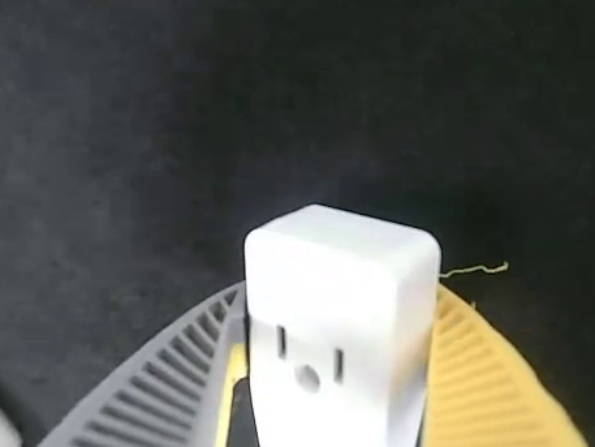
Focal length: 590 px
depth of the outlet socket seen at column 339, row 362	10.5 cm
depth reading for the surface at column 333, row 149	12.3 cm
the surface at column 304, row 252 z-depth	10.0 cm
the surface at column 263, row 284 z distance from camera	10.7 cm
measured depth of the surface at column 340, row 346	10.2 cm
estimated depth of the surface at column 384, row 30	11.4 cm
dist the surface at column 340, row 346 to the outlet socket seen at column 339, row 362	0.5 cm
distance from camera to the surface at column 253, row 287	10.8 cm
